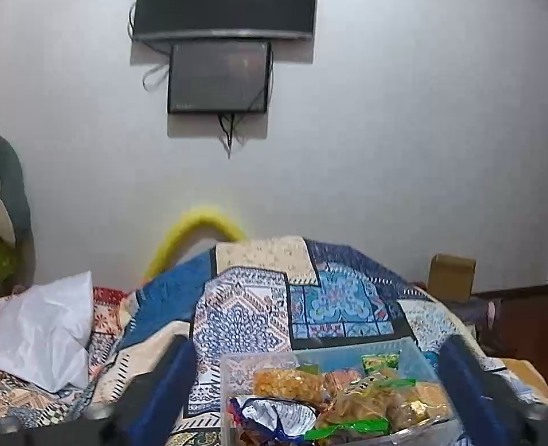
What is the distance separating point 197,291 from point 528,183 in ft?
6.016

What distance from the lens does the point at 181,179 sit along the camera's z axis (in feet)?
4.740

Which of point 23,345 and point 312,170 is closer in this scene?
point 23,345

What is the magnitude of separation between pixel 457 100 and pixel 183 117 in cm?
122.4

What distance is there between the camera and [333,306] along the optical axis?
64.0 centimetres

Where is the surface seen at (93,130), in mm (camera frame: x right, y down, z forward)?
(-787, -403, 1343)

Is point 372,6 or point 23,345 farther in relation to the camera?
point 372,6

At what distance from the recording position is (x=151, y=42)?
1.264 metres

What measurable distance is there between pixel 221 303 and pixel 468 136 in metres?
1.457

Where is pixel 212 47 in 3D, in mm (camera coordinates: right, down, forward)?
(-252, -669, 1226)

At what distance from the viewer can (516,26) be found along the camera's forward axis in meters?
1.316

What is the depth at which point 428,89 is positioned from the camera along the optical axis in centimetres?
140.2

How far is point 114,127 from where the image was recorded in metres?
1.352

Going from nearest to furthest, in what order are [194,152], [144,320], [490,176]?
[144,320], [194,152], [490,176]

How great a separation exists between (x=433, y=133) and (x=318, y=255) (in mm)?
1051

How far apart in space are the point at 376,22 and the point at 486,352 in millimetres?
1516

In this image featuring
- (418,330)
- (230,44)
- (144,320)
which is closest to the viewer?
(418,330)

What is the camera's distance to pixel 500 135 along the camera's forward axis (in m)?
1.484

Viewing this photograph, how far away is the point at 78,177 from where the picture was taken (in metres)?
1.394

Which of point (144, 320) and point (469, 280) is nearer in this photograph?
point (144, 320)

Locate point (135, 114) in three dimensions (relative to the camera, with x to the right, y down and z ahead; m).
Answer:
(-0.586, -0.453, 1.349)

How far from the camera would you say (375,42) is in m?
1.331

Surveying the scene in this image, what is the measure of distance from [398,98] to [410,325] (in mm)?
1123
